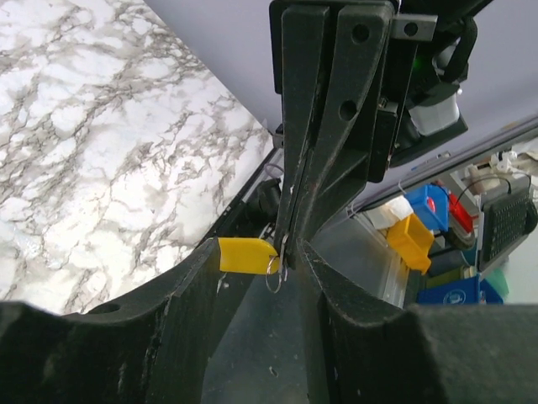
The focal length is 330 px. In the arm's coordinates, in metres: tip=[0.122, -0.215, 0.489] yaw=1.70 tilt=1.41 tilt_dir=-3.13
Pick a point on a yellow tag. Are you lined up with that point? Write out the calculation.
Yellow tag: at (244, 256)
Where the gripper would land if it went straight down: (81, 343)
Error right in the picture ≈ 0.006 m
Error up in the picture ≈ 0.003 m
Picture right, in the arm's axes = (cos(yaw), sin(yaw)) = (cos(1.70), sin(1.70)) = (-0.129, 0.992)
Picture up, in the arm's axes = (-sin(yaw), cos(yaw)) = (-0.992, -0.129)
Move = error right × picture right + error up × picture up = 0.006 × (-0.129, 0.992) + 0.003 × (-0.992, -0.129) = (-0.004, 0.006) m
Goal = tip + move = (0.122, -0.215) + (-0.004, 0.006) = (0.118, -0.209) m
Length of the move = √((-0.004)² + 0.006²) = 0.007 m
Lined up (within 0.02 m)? 0.007 < 0.02, so yes
